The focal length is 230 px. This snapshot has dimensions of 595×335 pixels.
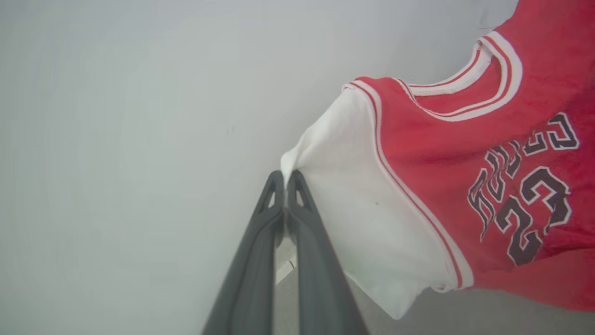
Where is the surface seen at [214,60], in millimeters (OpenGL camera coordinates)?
(-137, 169, -383)

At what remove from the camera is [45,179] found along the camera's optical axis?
362 mm

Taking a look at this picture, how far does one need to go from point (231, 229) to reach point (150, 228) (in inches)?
6.82

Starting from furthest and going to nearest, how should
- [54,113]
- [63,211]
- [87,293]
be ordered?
[87,293], [63,211], [54,113]

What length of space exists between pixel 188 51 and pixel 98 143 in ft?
0.706

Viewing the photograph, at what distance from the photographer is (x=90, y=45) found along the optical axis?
312mm

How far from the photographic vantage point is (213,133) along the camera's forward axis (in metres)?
0.437

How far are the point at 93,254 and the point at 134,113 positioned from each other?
1.054 feet

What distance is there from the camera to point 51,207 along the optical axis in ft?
1.258

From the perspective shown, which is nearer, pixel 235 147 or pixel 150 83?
pixel 150 83

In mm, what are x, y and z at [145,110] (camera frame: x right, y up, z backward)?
(-253, 83, -377)

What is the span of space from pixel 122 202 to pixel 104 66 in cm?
24.8

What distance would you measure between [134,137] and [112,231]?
21.3 cm

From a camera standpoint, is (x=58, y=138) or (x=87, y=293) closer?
(x=58, y=138)

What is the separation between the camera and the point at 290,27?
401 millimetres

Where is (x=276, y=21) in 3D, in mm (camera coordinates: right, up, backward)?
(-34, 241, -390)

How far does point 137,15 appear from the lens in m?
0.317

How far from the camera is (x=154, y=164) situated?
422 millimetres

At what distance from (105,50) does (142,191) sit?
25.0 cm

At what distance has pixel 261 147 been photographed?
0.491m

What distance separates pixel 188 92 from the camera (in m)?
0.390

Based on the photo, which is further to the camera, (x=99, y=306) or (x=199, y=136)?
(x=99, y=306)

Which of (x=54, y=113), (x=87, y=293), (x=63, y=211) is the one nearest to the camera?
(x=54, y=113)
